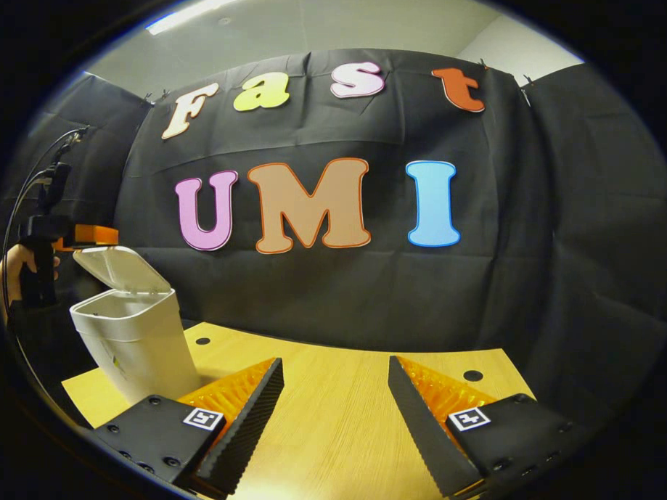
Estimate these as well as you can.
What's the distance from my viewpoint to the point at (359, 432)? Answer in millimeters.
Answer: About 313 millimeters
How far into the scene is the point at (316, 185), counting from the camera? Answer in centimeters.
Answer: About 70.1 centimeters
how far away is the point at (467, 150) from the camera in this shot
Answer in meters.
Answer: About 0.610 meters
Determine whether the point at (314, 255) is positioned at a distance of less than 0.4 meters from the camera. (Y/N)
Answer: N
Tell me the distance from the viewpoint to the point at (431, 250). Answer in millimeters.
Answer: About 661 millimeters
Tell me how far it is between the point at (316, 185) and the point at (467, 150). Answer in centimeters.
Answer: About 49.6 centimeters
